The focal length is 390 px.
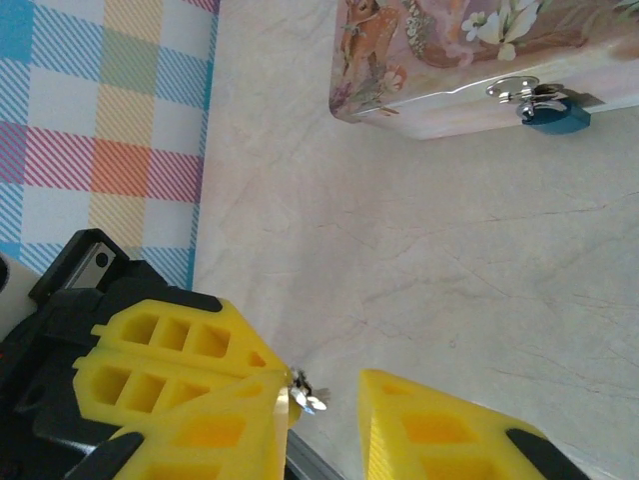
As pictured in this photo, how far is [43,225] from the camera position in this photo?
60.3 centimetres

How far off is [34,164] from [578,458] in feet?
2.36

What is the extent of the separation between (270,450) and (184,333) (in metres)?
0.07

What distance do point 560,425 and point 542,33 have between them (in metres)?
0.21

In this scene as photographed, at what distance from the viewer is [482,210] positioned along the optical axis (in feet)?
0.88

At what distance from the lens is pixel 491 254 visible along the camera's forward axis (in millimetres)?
261

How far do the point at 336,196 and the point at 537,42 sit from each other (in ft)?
0.80

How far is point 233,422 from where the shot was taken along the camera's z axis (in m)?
0.07

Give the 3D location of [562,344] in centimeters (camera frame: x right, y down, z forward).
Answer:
(14.3, 6.0, 22.5)

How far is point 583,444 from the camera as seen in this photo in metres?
0.21

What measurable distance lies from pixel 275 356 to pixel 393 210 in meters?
0.23

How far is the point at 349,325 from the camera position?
0.37m

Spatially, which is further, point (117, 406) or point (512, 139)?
point (512, 139)

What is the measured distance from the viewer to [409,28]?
0.22 m

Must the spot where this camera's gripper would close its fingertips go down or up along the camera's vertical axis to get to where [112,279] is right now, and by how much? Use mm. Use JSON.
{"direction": "up", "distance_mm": 19}

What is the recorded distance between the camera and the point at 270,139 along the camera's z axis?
50.1cm

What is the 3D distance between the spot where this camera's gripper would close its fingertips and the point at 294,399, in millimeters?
30

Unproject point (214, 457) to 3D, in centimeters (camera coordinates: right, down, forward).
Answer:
(-1.5, 3.2, 5.8)

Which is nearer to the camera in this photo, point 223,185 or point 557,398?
point 557,398

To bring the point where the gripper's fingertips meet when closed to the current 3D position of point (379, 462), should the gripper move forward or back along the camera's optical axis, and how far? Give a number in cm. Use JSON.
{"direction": "back", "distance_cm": 3.0}

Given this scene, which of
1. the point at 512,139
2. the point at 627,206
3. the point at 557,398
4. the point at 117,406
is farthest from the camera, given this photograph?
the point at 512,139

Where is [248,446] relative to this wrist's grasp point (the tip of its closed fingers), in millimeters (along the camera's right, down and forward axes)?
(-12, -4, -33)

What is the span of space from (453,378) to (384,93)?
0.20m

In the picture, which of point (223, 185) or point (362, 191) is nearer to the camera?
point (362, 191)

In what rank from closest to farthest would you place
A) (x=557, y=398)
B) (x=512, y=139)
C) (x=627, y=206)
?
(x=627, y=206)
(x=557, y=398)
(x=512, y=139)

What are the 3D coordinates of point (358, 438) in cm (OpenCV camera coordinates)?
(4.0, 17.8, 35.2)

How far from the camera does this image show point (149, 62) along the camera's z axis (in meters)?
0.66
